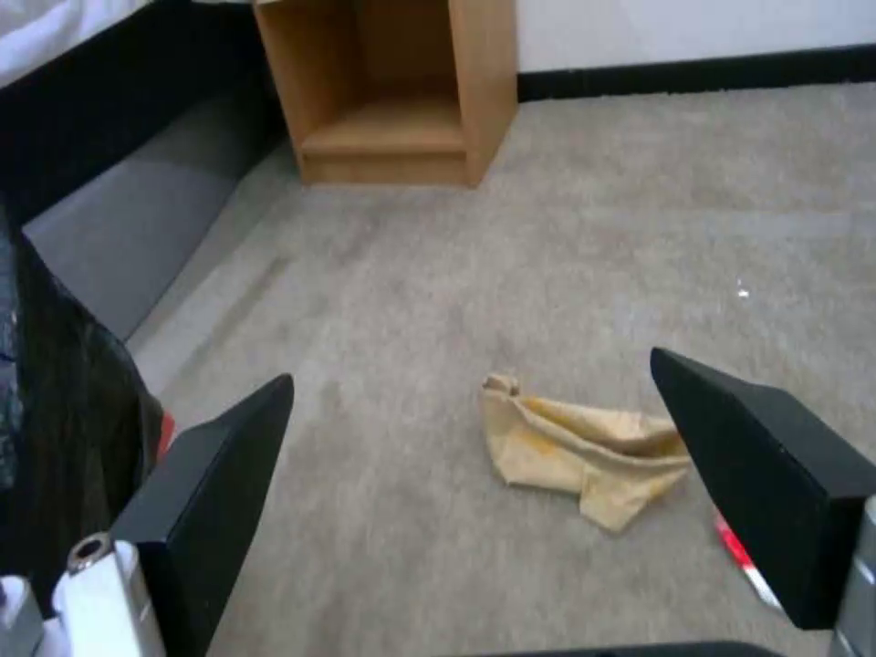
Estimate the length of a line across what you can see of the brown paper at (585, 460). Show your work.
Physical size ≈ 16.4 cm
Endpoints: (485, 433), (673, 484)
Size in pixels = √((673 − 485)² + (484 − 433)²) = 195 px
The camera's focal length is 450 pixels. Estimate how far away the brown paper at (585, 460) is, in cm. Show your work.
Distance = focal length × physical size ÷ size in pixels = 450 × 16.4 ÷ 195 = 37.8 cm
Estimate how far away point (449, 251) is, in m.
0.709
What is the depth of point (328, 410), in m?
0.547
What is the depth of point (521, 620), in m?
0.360
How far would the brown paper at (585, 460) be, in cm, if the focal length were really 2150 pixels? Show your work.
Distance = focal length × physical size ÷ size in pixels = 2150 × 16.4 ÷ 195 = 180.8 cm
